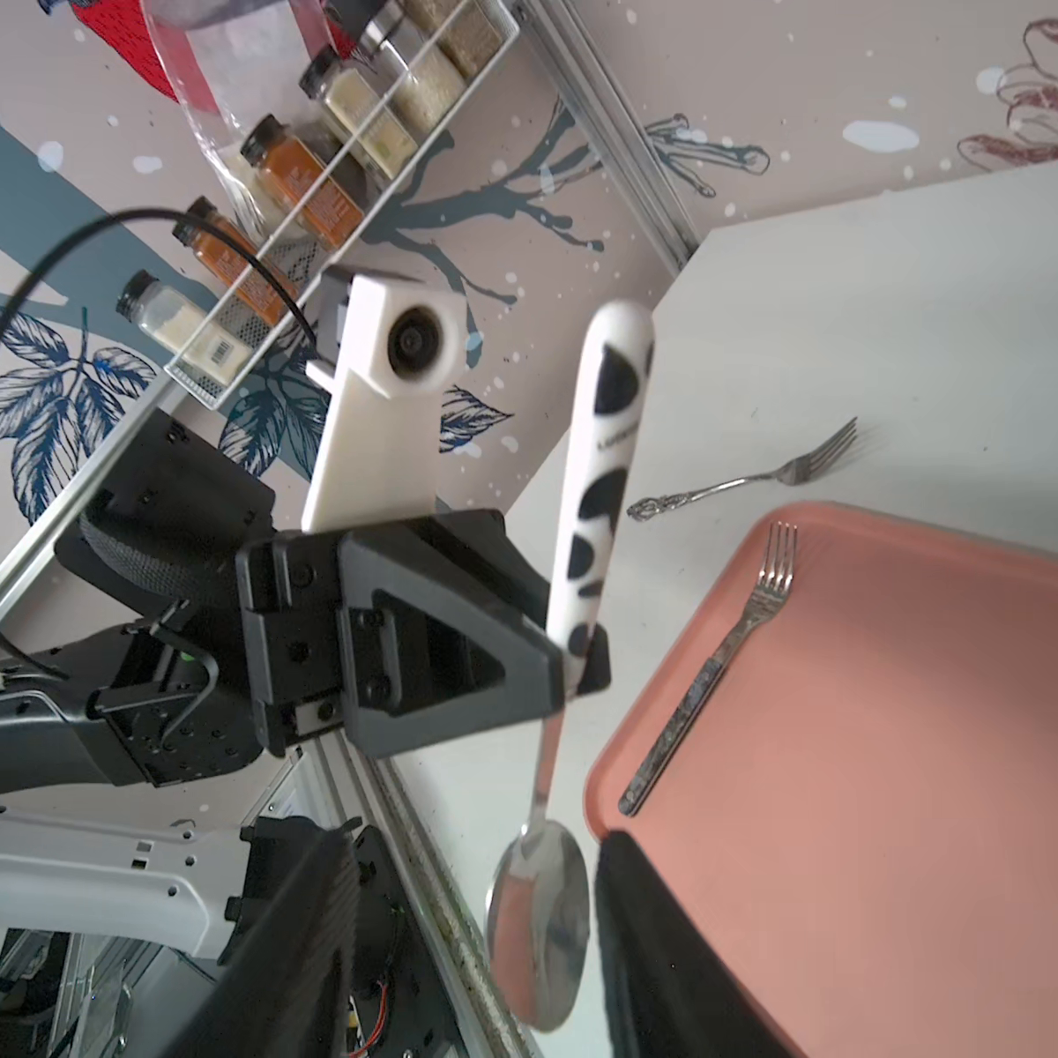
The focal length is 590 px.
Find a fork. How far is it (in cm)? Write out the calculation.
Location: (771, 589)
Edge pixels: (662, 773), (797, 529)
Apparent size = sqrt((797 - 662)**2 + (773 - 529)**2) = 279 px
Actual size ~ 18.9 cm
Distance = focal length * actual size / apparent size = 590 * 18.9 / 279 = 40.0 cm
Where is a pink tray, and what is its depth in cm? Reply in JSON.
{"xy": [972, 824], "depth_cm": 28.3}
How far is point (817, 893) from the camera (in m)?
0.309
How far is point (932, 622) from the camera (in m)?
0.340
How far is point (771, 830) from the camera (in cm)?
33.9
